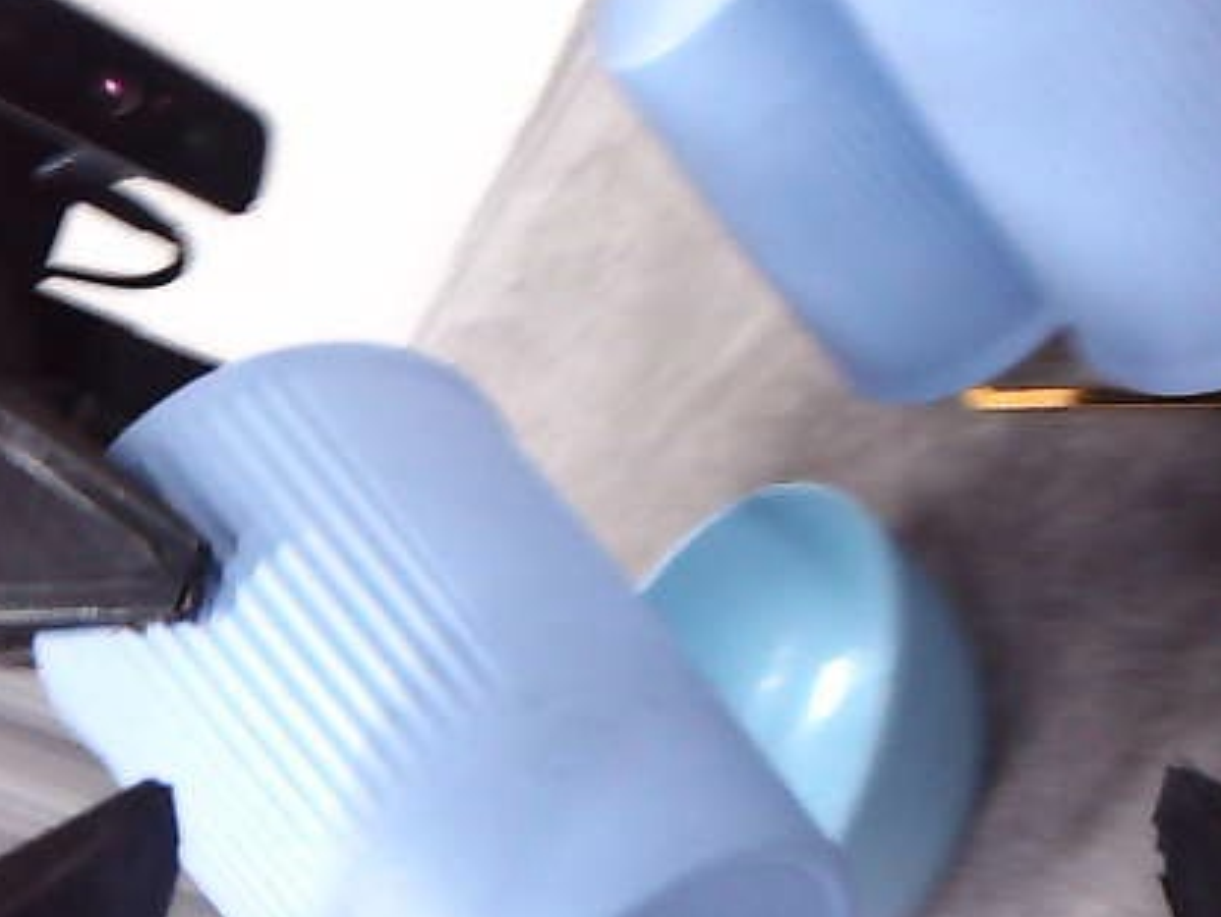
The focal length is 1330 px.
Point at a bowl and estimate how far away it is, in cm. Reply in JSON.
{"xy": [836, 682], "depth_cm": 34.1}
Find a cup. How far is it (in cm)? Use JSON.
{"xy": [437, 738], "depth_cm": 16.8}
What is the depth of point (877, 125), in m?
0.264
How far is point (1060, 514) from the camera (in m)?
0.324
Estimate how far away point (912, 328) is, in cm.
29.8
